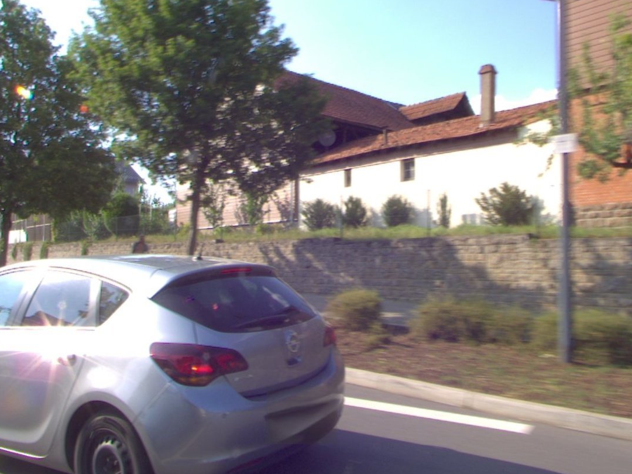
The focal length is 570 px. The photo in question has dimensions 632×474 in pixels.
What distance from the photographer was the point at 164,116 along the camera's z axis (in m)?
9.76

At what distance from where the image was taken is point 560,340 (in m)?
6.82

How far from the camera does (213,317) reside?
3095 millimetres

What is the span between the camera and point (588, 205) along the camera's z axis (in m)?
15.0

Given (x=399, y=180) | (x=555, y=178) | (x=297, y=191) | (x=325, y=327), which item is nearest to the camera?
(x=325, y=327)

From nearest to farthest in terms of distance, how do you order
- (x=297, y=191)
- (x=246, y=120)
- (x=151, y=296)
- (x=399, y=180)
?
(x=151, y=296) < (x=246, y=120) < (x=399, y=180) < (x=297, y=191)

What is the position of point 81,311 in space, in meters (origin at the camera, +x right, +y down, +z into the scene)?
(-1.49, 0.45, 3.64)

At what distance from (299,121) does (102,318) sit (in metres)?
8.23

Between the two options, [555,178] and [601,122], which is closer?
[601,122]

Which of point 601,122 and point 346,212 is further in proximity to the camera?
point 346,212

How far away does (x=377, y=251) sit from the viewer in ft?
53.7

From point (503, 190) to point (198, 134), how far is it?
33.5 feet

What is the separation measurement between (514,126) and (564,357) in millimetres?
11576

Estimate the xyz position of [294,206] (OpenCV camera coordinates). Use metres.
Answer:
(-0.92, -1.25, 24.49)

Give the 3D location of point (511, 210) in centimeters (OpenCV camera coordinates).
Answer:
(560, -71, 1647)

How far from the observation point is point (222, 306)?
3215mm

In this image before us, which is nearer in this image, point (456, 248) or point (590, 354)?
point (590, 354)

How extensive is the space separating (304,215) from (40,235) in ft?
99.2

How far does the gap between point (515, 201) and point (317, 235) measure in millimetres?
6220

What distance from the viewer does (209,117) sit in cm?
967

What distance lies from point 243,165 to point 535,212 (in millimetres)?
9163

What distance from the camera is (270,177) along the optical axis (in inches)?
532

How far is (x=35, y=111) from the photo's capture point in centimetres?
1637
